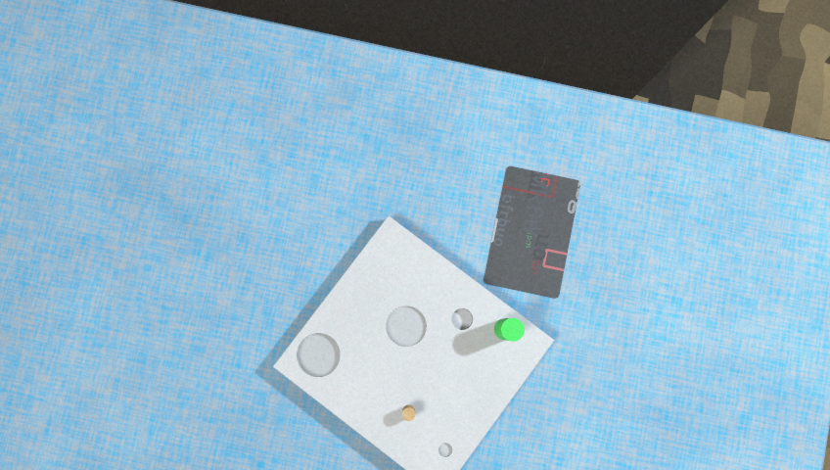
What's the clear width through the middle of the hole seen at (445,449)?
around 9 millimetres

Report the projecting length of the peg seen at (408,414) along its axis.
around 19 millimetres

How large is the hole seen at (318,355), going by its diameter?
around 29 millimetres

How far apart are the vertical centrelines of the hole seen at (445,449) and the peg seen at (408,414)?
around 35 millimetres

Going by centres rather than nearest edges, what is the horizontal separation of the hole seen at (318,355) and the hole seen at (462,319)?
around 100 millimetres

